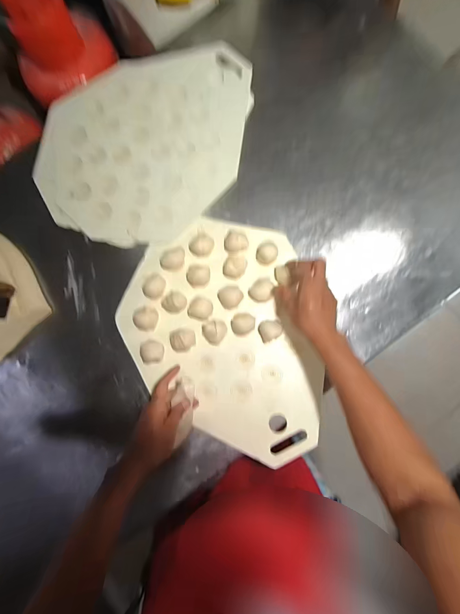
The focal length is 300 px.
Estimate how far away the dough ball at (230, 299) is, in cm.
62.5
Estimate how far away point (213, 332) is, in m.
0.60
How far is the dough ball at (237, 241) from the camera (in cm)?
62.4
